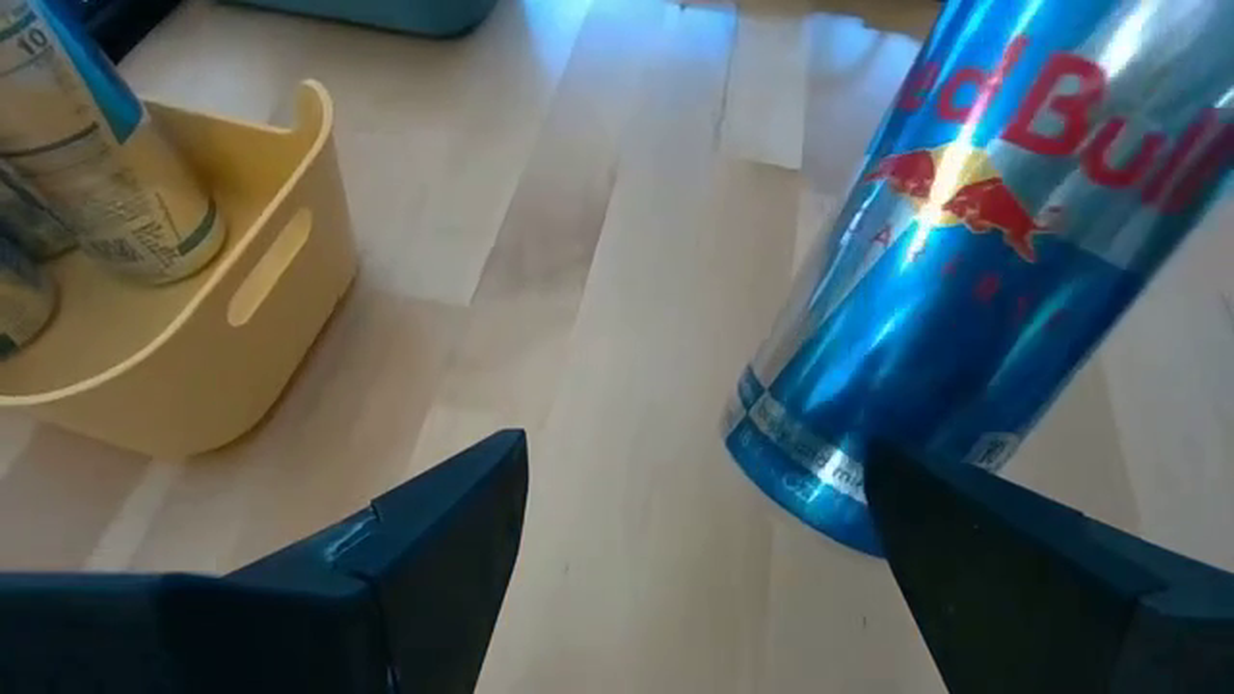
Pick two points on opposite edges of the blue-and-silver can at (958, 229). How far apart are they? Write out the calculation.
Real span: about 4.6 cm
Edge pixels: (856, 175), (1121, 317)
Span in the image = sqrt((1121 - 856)^2 + (317 - 175)^2) = 301 px
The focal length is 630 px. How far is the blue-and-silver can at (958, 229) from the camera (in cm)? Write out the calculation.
Distance from the camera = focal length * real span / span in the image = 630 * 4.6 / 301 = 9.6 cm
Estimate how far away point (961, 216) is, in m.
0.094
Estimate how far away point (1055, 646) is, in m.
0.063
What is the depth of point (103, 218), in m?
0.235
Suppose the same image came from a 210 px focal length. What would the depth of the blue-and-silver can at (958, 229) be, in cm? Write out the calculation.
Distance from the camera = focal length * real span / span in the image = 210 * 4.6 / 301 = 3.2 cm
